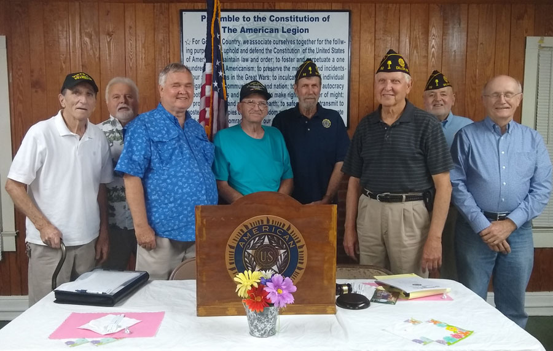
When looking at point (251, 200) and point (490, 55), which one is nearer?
point (251, 200)

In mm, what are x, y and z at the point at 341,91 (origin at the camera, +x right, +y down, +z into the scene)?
(479, -618, 3209)

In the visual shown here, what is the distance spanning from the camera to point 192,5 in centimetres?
308

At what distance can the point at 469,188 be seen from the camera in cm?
235

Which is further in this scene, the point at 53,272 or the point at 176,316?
the point at 53,272

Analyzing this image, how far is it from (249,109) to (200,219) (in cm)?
130

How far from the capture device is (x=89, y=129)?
2.24 m

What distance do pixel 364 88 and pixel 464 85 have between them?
0.75m

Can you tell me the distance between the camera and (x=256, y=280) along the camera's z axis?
1.18m

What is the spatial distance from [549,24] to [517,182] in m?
1.64

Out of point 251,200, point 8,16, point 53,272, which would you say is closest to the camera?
point 251,200

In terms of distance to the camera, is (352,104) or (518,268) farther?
(352,104)

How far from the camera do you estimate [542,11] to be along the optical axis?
3.16 m

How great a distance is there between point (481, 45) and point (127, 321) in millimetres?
3075

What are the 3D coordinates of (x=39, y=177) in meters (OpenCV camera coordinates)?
(-1.15, 0.01, 2.11)

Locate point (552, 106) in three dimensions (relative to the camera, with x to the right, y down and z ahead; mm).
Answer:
(2052, -511, 3227)

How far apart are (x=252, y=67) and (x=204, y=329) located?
2.29 m

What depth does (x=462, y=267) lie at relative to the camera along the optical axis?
2424mm

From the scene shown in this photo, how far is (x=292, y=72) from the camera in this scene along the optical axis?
3189 millimetres

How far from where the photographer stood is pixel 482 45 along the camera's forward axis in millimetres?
3207

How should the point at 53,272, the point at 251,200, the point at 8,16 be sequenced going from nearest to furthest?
the point at 251,200 → the point at 53,272 → the point at 8,16

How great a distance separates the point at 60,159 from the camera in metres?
2.12

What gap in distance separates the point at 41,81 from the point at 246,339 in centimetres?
272
